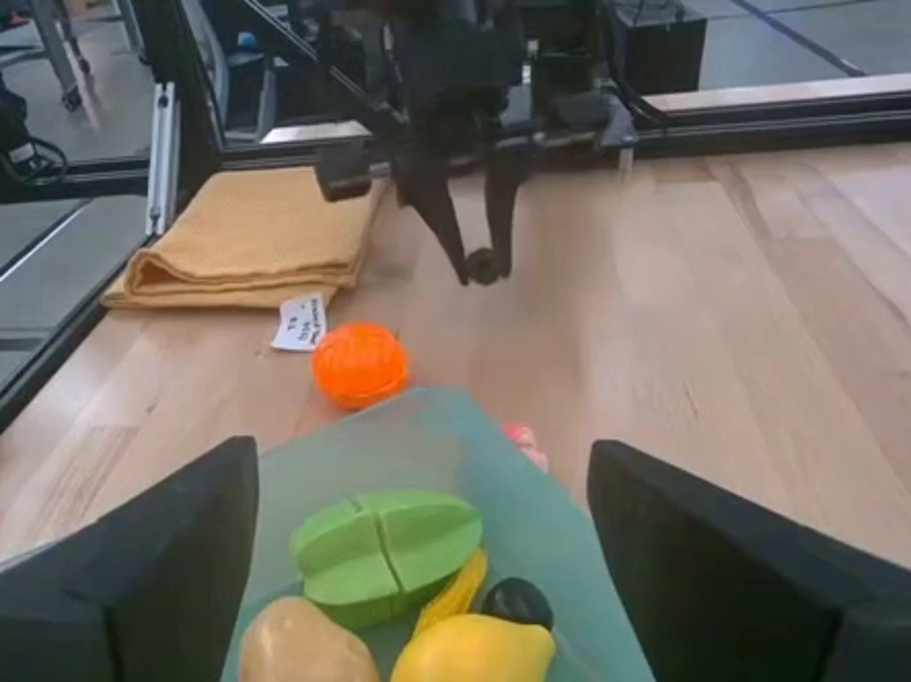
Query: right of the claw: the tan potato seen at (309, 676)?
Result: No.
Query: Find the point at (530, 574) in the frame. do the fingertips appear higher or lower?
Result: Higher.
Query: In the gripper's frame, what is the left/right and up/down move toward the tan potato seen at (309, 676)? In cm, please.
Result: Left: 3.0 cm, down: 11.3 cm.
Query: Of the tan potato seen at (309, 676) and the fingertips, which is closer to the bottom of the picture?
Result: The tan potato seen at (309, 676).
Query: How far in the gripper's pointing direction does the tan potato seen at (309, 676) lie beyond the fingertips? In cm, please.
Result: 6.7 cm.
